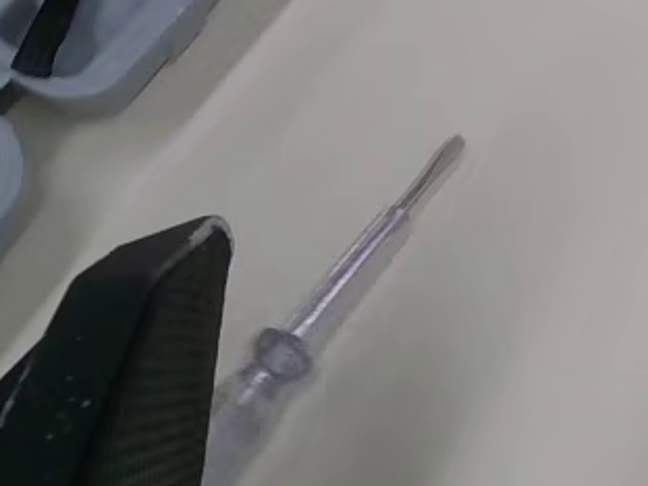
Who's farther from the camera here, the screwdriver seen at (331, 289) or the point at (183, 250)?
[A] the screwdriver seen at (331, 289)
[B] the point at (183, 250)
-> A
Distance between the screwdriver seen at (331, 289) and the point at (96, 142) please
[A] 34 millimetres
[B] 61 millimetres
-> B
what's the real distance the point at (499, 160) to the point at (3, 333)
[A] 235 millimetres
[B] 115 millimetres
-> B
How far back is the point at (511, 312) relative to the point at (187, 335), as seen by the camera?
[A] 97 millimetres
[B] 166 millimetres
-> A
